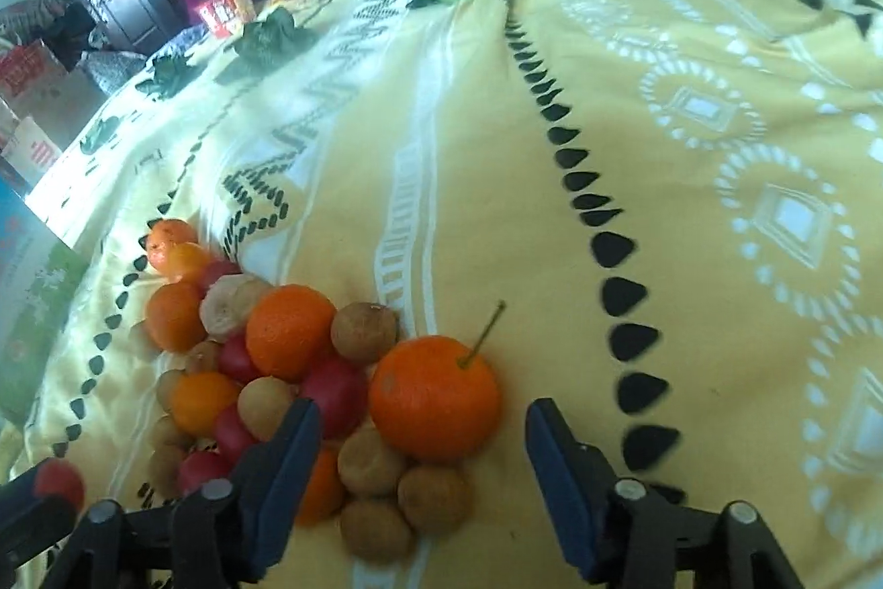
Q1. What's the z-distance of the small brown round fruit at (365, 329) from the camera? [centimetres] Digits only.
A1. 15.3

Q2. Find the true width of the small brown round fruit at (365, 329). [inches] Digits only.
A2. 1.0

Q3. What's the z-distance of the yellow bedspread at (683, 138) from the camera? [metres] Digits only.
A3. 0.164

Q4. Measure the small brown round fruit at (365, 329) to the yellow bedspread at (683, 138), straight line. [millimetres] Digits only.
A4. 180

